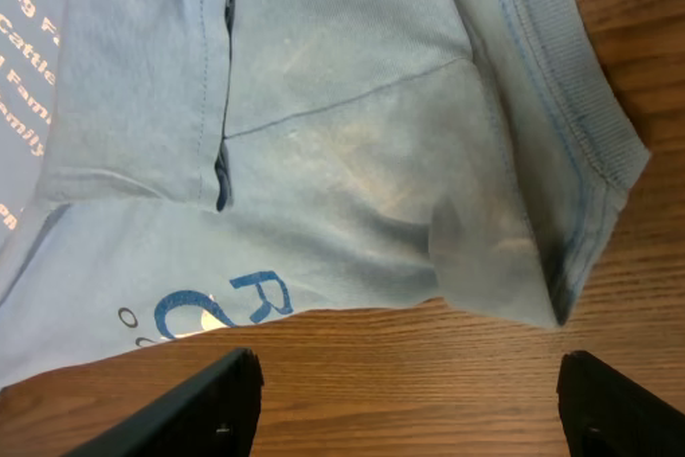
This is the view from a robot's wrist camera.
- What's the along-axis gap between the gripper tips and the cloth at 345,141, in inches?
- 3.7 inches
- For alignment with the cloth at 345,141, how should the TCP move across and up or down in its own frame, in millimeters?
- Left: 25 millimeters; up: 26 millimeters
